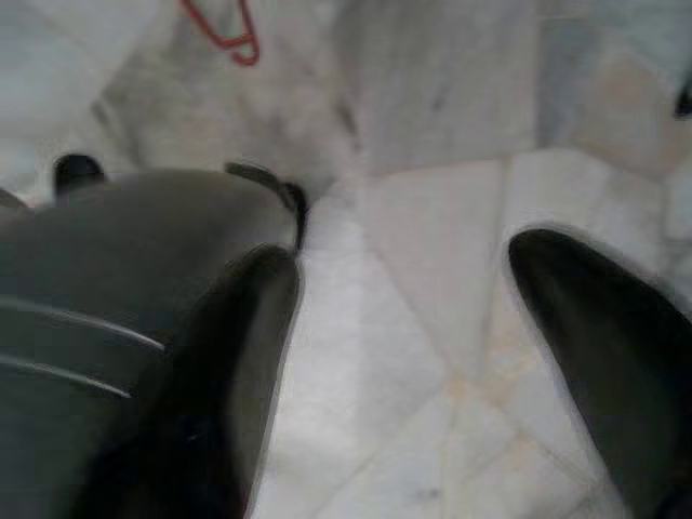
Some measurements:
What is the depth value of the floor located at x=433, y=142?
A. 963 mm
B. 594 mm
B. 594 mm

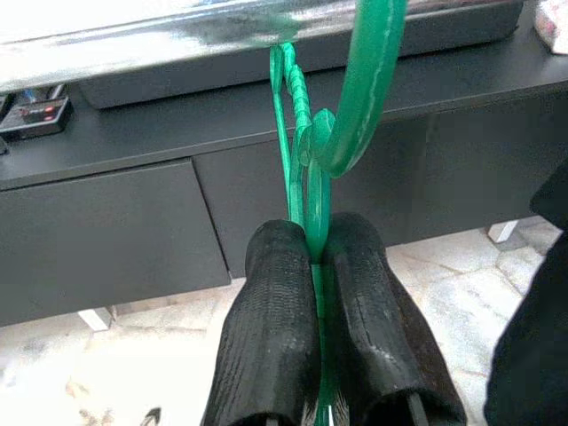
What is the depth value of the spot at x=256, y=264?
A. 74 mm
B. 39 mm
A. 74 mm

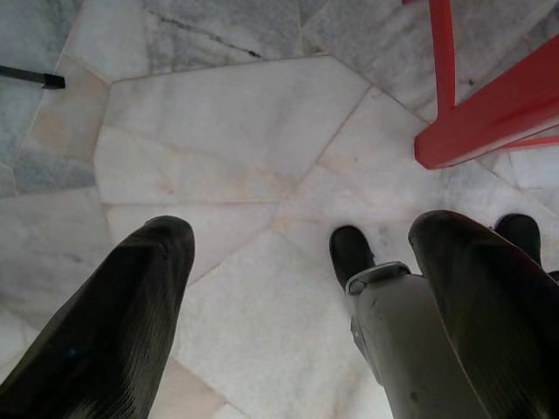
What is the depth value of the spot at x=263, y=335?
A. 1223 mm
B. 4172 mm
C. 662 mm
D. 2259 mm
C. 662 mm

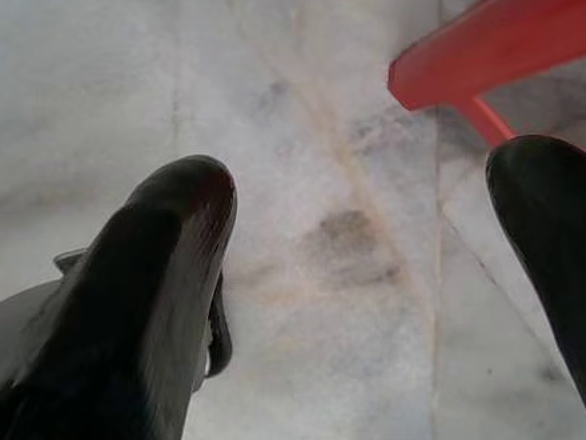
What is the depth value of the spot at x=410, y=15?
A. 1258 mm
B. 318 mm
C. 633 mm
C. 633 mm

